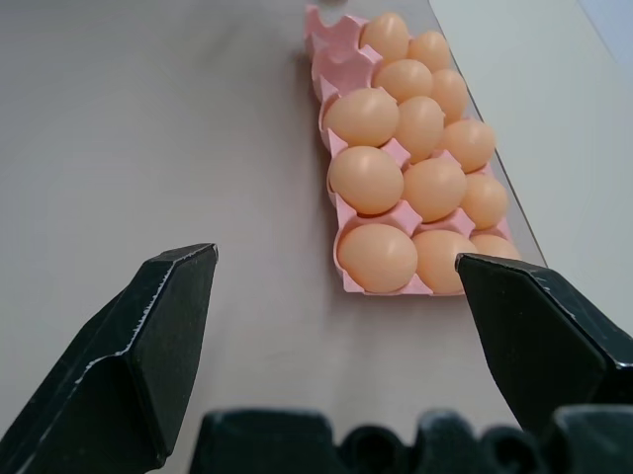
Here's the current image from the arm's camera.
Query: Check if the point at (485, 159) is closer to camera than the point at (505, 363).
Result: No.
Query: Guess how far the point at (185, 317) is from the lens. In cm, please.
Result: About 7.8cm.
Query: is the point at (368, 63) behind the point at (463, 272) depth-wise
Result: Yes.
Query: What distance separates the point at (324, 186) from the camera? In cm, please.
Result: About 26.7cm.
